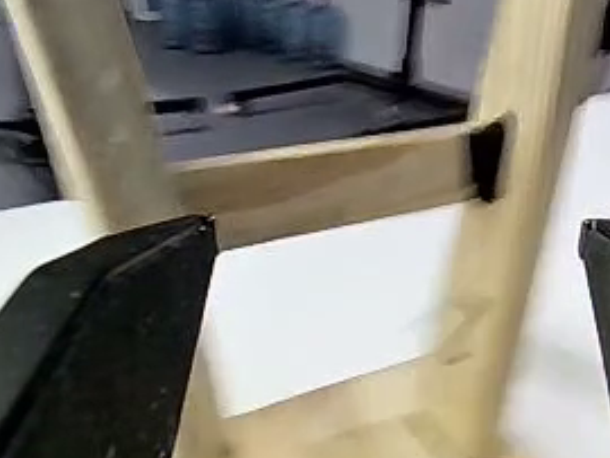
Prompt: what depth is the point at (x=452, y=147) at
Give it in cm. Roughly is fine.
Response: 20 centimeters.

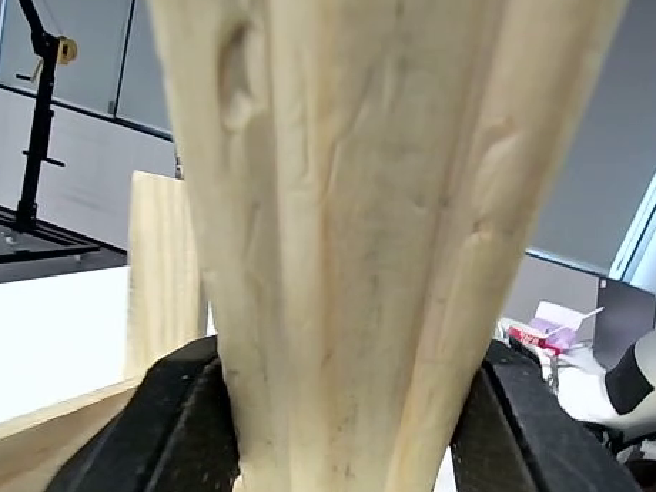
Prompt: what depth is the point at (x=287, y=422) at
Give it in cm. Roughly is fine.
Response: 7 centimeters.

